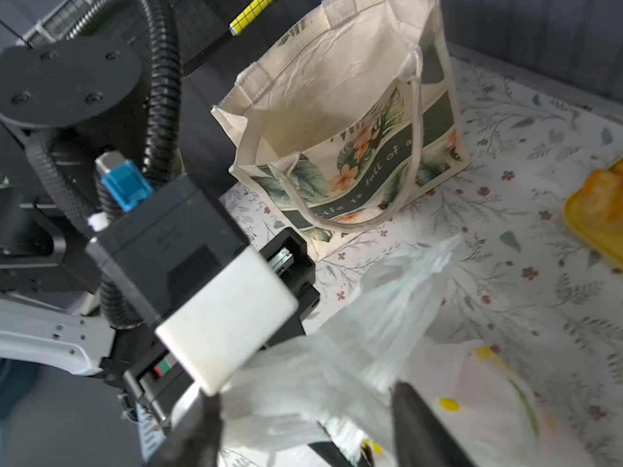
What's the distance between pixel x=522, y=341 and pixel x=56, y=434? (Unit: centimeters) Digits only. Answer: 78.4
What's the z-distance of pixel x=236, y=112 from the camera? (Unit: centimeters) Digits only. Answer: 40.2
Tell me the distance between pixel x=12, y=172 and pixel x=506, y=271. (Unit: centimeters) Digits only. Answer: 47.8
